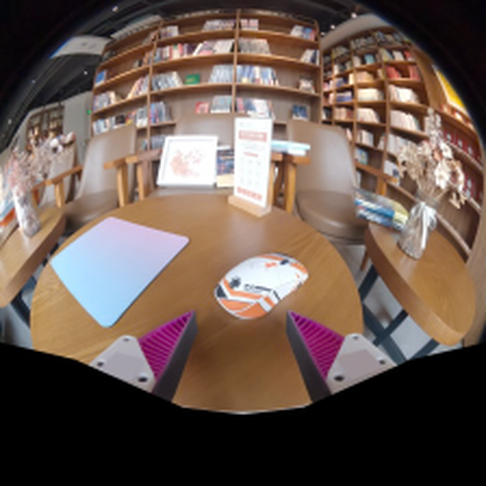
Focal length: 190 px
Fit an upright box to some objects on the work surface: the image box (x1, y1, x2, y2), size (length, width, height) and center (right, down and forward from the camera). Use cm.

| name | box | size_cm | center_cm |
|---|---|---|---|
| white orange computer mouse | [215, 254, 308, 319] | [11.2, 5.6, 3.6] | [2.5, 5.0, 22.7] |

